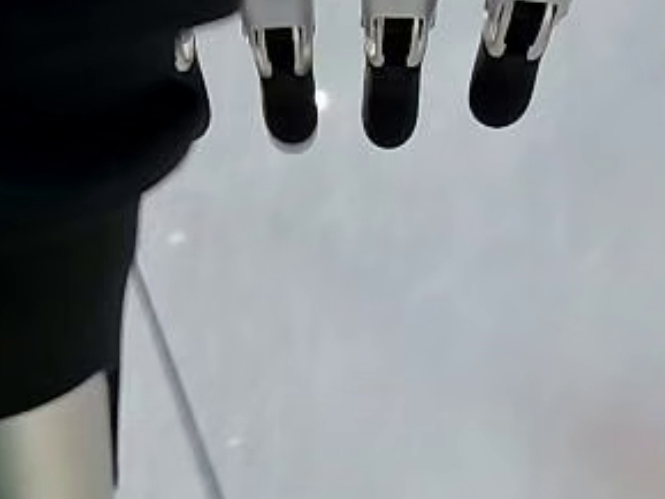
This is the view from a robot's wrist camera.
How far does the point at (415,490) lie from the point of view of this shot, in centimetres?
38.8 centimetres
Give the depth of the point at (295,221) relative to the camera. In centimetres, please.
47.0 centimetres
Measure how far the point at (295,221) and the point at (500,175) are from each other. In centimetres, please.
13.4 centimetres
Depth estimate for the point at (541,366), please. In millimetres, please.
376 millimetres
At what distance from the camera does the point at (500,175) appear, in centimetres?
41.2 centimetres
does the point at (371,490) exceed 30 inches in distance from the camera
No
